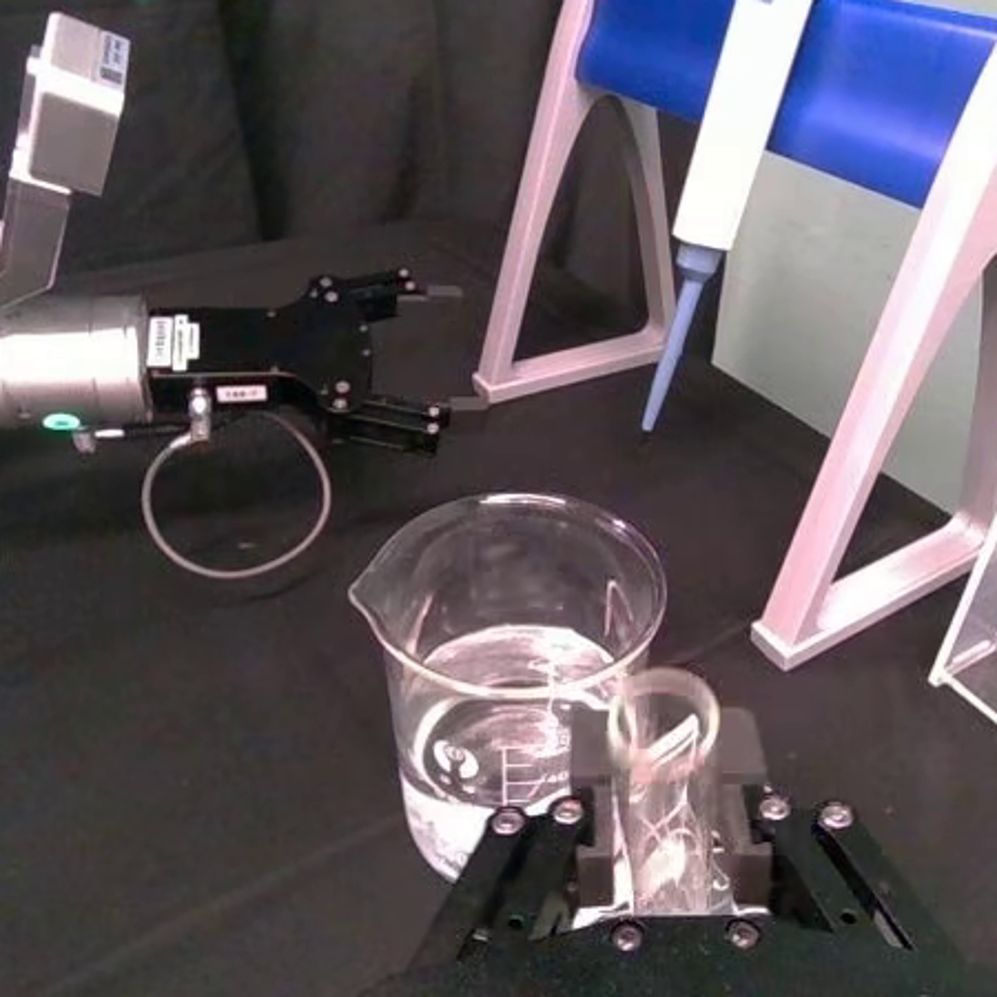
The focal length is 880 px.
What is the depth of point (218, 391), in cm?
39.0
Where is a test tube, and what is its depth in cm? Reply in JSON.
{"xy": [659, 820], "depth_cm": 14.1}
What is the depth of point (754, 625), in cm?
42.1
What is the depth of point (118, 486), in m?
0.493
